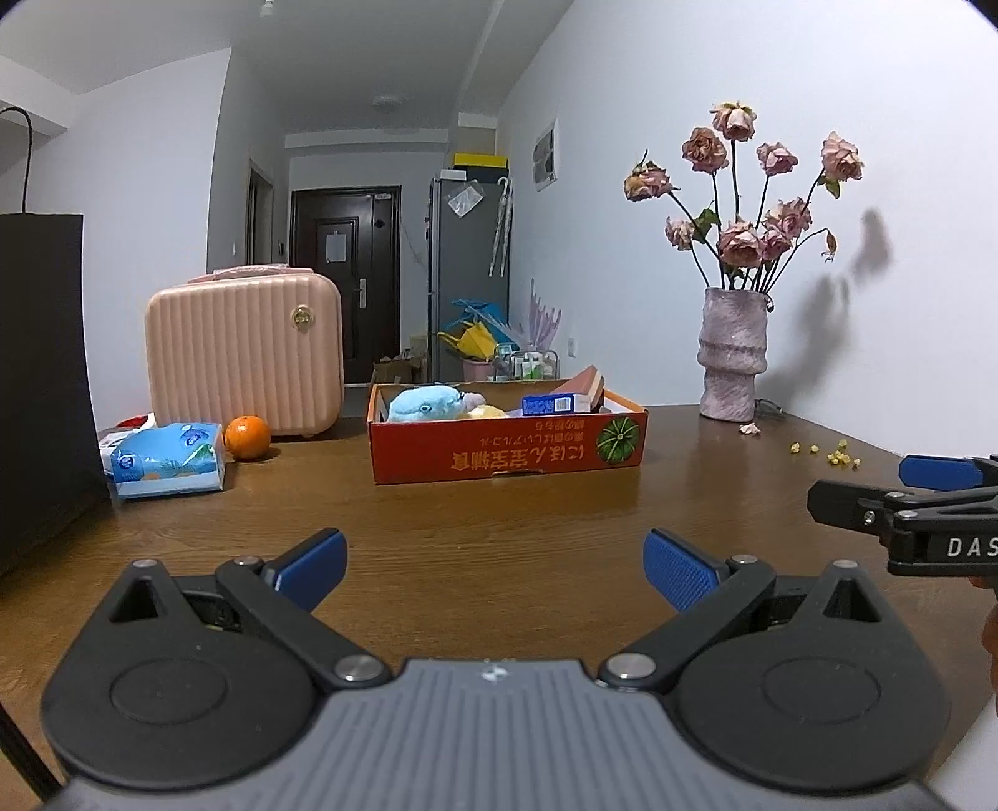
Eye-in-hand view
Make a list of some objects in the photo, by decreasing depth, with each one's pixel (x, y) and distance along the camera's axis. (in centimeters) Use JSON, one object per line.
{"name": "gray refrigerator", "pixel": [460, 249], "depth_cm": 308.3}
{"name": "yellow plastic bag", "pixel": [476, 342], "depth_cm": 283.1}
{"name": "dried pink rose", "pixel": [680, 234], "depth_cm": 76.3}
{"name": "pink textured vase", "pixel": [733, 338], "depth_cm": 73.3}
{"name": "dried pink rose", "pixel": [775, 242], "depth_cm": 61.4}
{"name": "dried pink rose", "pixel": [793, 218], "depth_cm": 59.0}
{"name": "pink suitcase", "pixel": [269, 347], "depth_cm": 58.7}
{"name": "blue small box", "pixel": [551, 404], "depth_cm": 57.5}
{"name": "dried pink rose", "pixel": [739, 245], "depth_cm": 57.4}
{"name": "dried pink rose", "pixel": [707, 153], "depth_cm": 56.7}
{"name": "dried pink rose", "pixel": [647, 180], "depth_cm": 56.4}
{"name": "dried pink rose", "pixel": [735, 120], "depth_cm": 54.2}
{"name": "orange fruit", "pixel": [247, 438], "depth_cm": 53.9}
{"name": "dried pink rose", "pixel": [775, 159], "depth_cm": 52.3}
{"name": "blue plush toy", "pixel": [433, 402], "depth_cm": 51.7}
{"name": "red cardboard box", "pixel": [462, 449], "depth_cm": 50.2}
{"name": "dried pink rose", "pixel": [840, 161], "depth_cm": 49.5}
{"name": "blue tissue pack", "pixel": [177, 458], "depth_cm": 42.0}

